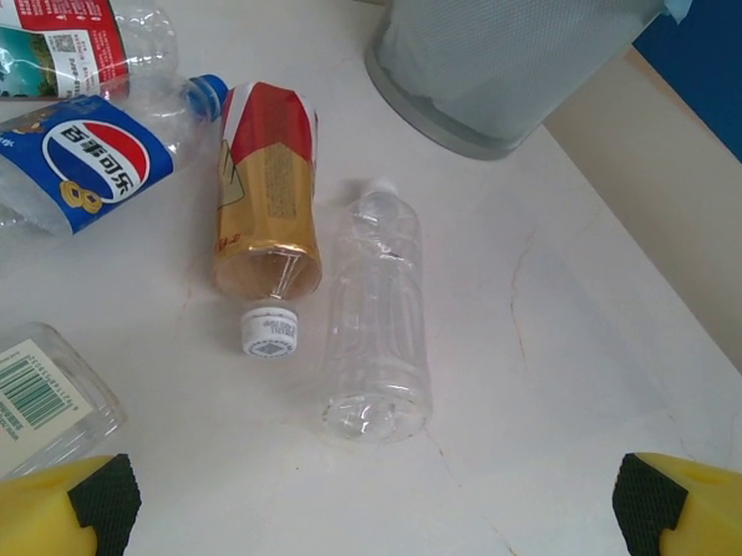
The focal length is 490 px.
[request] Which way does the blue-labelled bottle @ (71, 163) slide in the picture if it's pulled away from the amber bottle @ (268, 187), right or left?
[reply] Left.
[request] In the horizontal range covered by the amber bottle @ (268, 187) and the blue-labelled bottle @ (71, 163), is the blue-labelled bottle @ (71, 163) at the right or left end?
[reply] Left.
